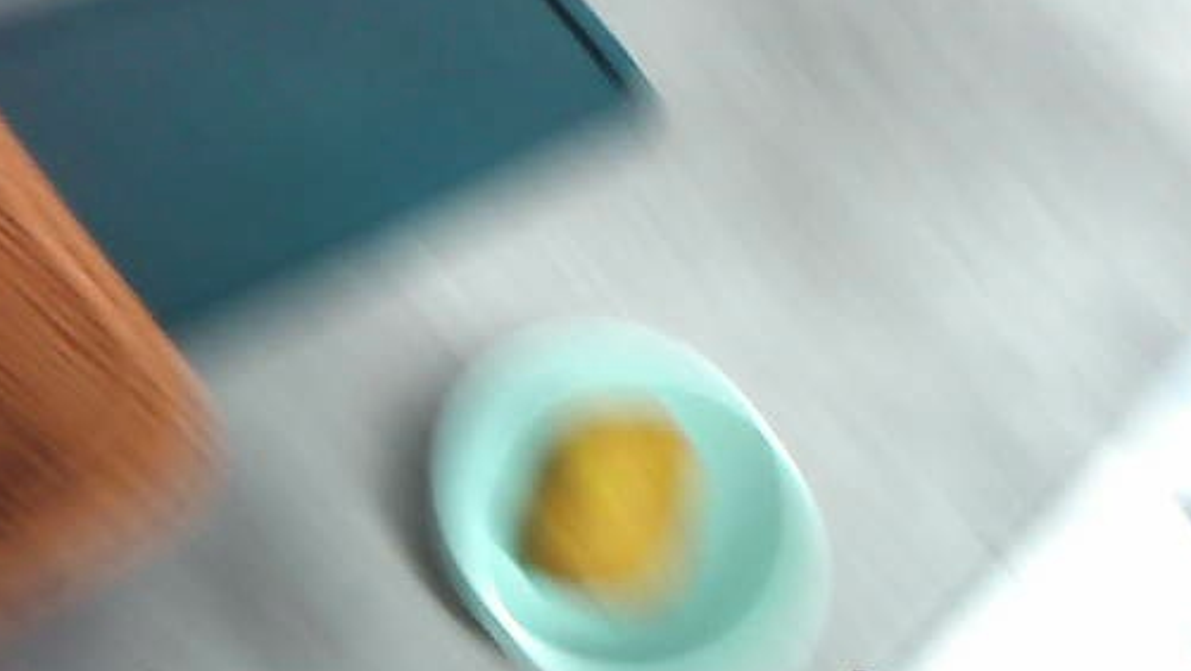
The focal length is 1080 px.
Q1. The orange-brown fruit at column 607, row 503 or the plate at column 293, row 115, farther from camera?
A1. plate

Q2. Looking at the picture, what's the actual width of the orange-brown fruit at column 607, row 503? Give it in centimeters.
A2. 5.3

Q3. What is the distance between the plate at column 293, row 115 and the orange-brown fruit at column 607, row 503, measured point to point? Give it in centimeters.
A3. 19.7

